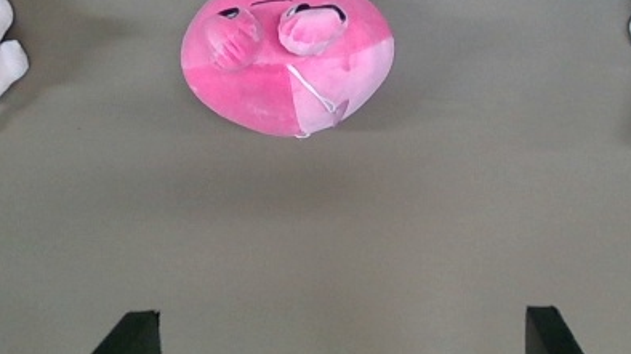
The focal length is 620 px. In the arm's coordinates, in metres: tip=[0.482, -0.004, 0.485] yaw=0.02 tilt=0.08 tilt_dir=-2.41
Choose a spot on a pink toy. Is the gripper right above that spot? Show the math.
Pink toy: at (287, 55)
Going straight down, the gripper lands at: (397, 73)
Offset right in the picture ≈ -0.081 m
Offset up in the picture ≈ 0.037 m
Picture right, in the arm's axes = (cos(yaw), sin(yaw)) = (cos(0.02), sin(0.02)) = (1.000, 0.020)
Picture up, in the arm's axes = (-sin(yaw), cos(yaw)) = (-0.020, 1.000)
Move = offset right × picture right + offset up × picture up = -0.081 × (1.000, 0.020) + 0.037 × (-0.020, 1.000) = (-0.082, 0.035) m
Goal = tip + move = (0.482, -0.004) + (-0.082, 0.035) = (0.400, 0.031) m
Length of the move = √((-0.082)² + 0.035²) = 0.089 m
Lined up (within 0.02 m)? 0.089 ≥ 0.02, so no
